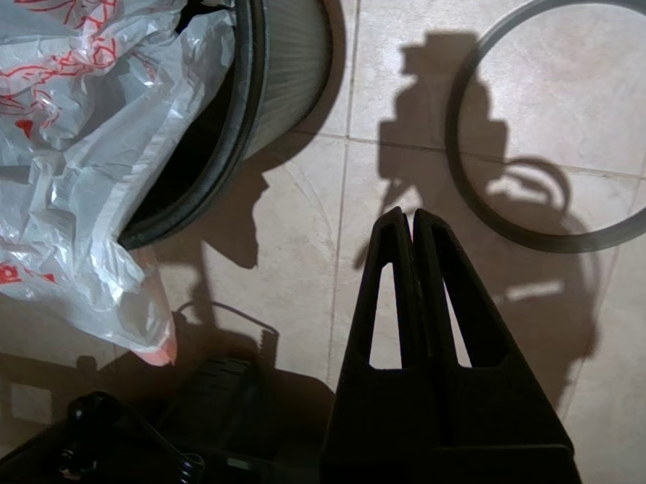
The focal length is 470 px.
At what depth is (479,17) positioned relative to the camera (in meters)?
0.422

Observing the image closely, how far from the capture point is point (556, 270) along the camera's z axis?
489mm

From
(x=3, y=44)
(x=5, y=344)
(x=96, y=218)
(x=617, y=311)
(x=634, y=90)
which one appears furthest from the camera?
(x=5, y=344)

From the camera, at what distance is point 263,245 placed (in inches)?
22.42

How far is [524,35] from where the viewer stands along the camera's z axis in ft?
1.374

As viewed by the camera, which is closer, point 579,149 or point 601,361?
point 579,149

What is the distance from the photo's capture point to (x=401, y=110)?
1.552 feet

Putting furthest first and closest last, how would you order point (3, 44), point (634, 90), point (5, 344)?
point (5, 344) → point (634, 90) → point (3, 44)

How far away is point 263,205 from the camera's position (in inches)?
21.69

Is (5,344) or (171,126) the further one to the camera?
(5,344)

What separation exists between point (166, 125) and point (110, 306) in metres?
0.121

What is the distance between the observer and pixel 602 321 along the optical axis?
0.496 meters

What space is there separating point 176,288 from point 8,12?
369 millimetres

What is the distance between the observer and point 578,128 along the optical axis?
43.5 cm

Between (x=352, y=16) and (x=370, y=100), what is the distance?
0.081 m

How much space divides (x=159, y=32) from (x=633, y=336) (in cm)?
56.6

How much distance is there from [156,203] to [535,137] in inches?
14.10

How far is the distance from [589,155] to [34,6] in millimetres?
476

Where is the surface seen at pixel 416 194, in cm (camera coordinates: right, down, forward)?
(10.3, -5.1, 50.1)

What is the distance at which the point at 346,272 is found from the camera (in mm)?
556

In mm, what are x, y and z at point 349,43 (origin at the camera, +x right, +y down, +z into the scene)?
(27, -198, 462)

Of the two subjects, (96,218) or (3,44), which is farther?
(3,44)

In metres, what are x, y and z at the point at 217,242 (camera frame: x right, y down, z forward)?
(-0.126, 0.000, 0.584)
